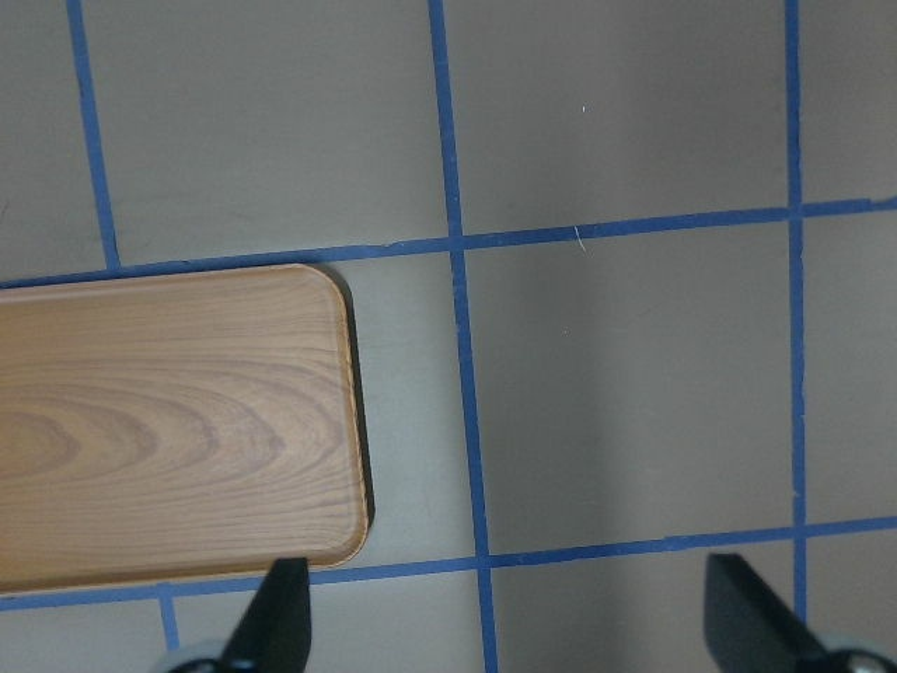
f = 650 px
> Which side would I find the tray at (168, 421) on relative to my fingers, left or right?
Left for the tray.
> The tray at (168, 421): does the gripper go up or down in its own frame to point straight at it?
It's down in the gripper's frame.
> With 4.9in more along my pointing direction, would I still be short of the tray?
Yep
